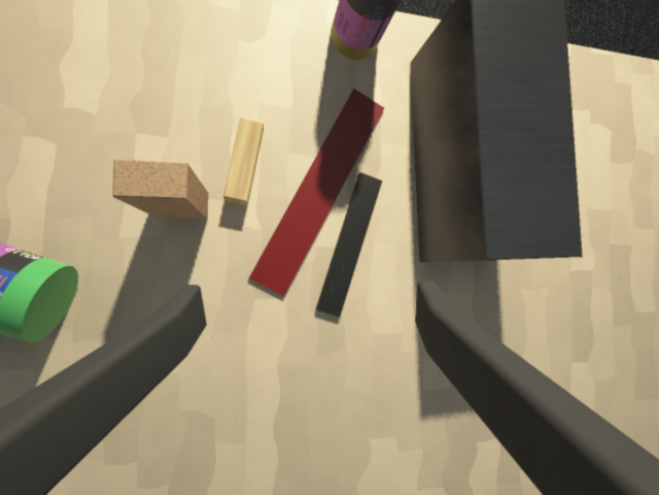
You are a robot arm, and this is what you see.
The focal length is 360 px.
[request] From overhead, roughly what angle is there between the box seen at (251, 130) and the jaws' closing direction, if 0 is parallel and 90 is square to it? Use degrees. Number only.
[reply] 78
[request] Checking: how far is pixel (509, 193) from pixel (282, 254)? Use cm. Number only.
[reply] 16.9
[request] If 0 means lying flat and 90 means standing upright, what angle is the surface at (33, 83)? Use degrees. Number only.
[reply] 0
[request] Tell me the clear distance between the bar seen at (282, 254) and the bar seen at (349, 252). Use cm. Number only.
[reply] 0.7
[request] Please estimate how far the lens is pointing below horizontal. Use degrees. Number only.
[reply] 79
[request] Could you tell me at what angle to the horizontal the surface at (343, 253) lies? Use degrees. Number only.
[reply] 0
